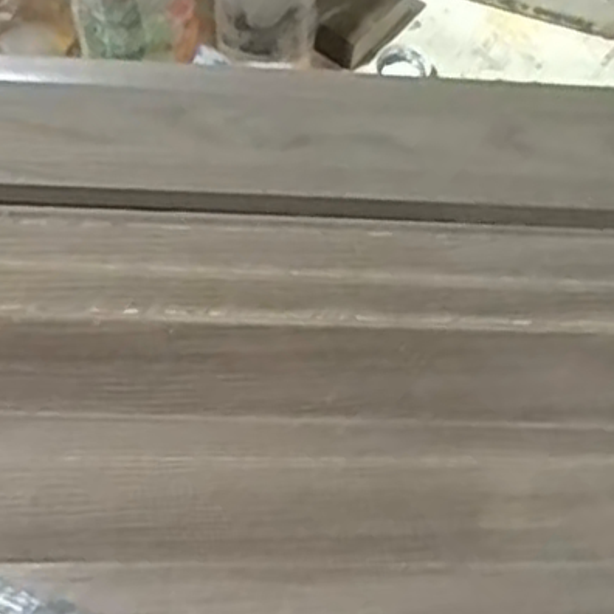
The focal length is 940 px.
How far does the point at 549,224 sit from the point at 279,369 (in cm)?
14.9

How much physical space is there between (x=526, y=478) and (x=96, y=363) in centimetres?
21.2

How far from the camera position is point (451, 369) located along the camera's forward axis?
1.457 ft

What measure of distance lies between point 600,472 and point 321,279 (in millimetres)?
165

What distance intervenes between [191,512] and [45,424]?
80 millimetres

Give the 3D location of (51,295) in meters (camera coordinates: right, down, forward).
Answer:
(-0.118, -0.005, 0.431)

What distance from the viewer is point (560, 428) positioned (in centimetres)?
45.2

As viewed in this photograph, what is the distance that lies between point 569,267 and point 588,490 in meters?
0.108

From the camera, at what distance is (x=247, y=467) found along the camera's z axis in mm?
436

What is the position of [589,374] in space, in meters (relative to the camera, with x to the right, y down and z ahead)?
(0.134, 0.033, 0.447)

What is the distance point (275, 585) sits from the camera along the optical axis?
432mm

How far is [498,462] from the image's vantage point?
449 millimetres

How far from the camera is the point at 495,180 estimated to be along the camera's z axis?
1.514 feet

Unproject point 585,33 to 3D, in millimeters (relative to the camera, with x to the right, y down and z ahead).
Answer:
(187, -183, 652)

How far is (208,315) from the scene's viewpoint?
43.2 centimetres

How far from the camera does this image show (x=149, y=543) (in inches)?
17.07

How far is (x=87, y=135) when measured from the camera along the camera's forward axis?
454 mm
